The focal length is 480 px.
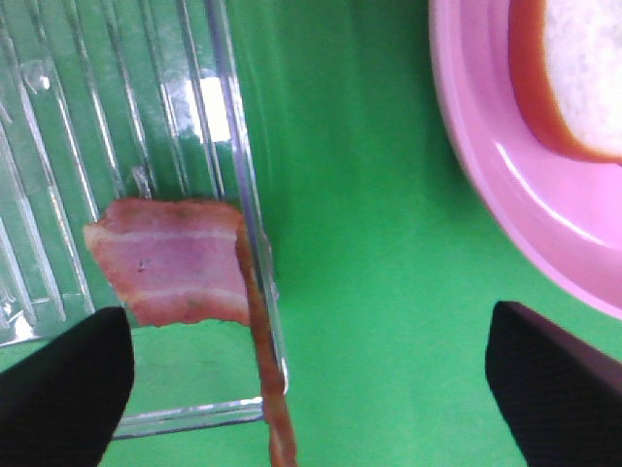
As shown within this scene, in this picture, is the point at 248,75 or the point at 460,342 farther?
the point at 460,342

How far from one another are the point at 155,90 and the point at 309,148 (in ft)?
0.176

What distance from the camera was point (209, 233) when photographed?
168 mm

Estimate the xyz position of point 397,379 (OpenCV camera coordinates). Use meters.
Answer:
(0.036, 0.069, 0.197)

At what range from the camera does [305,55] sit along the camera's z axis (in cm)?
15.6

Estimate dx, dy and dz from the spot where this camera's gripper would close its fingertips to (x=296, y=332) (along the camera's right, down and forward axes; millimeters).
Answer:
(-5, 15, 67)

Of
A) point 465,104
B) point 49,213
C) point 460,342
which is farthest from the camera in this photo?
point 460,342

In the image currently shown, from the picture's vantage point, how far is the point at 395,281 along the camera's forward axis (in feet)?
0.601

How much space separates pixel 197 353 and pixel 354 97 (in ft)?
0.373

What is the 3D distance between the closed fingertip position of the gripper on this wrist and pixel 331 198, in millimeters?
63

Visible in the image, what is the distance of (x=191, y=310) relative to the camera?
0.177 metres

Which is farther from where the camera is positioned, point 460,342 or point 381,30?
point 460,342

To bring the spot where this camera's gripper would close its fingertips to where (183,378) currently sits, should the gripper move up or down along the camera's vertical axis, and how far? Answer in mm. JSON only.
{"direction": "down", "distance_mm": 34}

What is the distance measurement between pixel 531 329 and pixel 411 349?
0.318 feet

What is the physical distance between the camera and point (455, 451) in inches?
8.27

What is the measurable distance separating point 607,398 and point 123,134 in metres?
0.148

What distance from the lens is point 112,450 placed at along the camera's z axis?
0.657 ft

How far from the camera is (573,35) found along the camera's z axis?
0.135m

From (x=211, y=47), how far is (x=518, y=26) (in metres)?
0.093

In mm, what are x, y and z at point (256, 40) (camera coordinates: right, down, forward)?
(-17, -55, 154)

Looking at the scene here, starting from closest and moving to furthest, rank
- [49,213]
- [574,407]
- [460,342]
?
[574,407], [49,213], [460,342]

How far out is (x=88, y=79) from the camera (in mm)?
154

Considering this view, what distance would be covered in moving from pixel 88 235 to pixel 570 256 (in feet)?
0.526

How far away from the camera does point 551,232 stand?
0.161 m

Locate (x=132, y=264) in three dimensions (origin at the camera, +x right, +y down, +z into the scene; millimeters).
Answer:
(-62, 18, 169)

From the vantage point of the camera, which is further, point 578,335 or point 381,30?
point 578,335

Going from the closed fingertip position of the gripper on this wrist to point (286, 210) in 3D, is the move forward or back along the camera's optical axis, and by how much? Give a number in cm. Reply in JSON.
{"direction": "forward", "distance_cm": 5.1}
